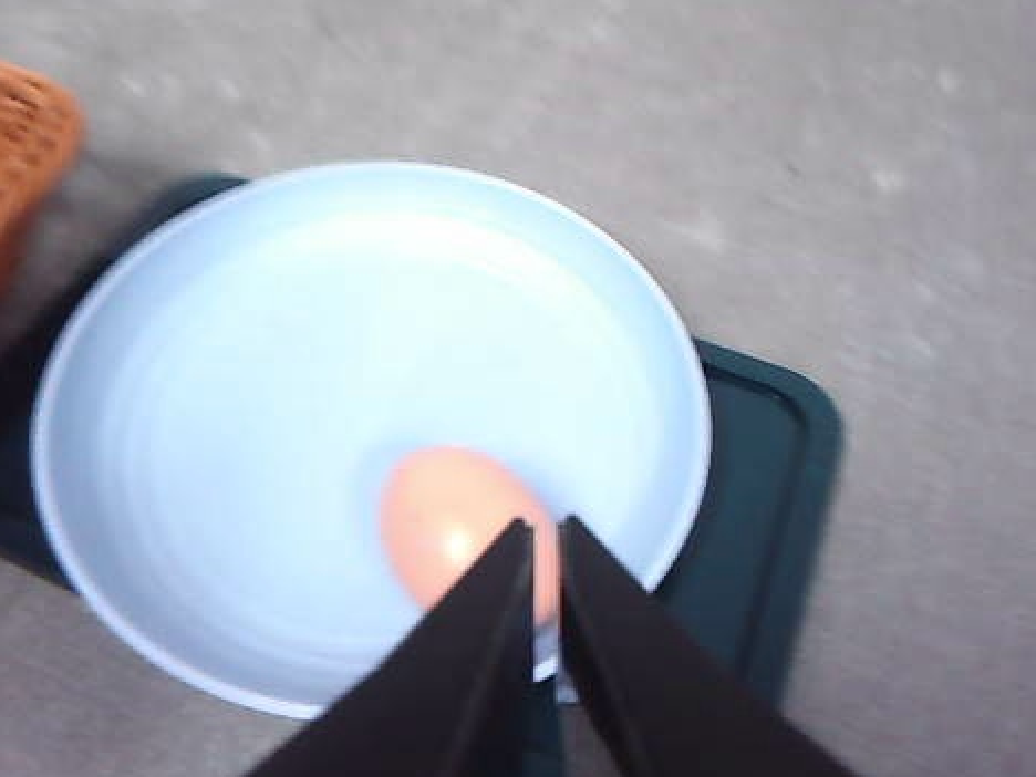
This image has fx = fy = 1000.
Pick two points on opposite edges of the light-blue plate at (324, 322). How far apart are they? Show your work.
True span ≈ 19.8 cm
Opposite edges: (50, 537), (666, 302)
Apparent span = √((666 − 50)² + (537 − 302)²) = 659 px
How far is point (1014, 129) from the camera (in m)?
0.468
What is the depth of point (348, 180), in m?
0.368
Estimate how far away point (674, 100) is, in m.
0.468
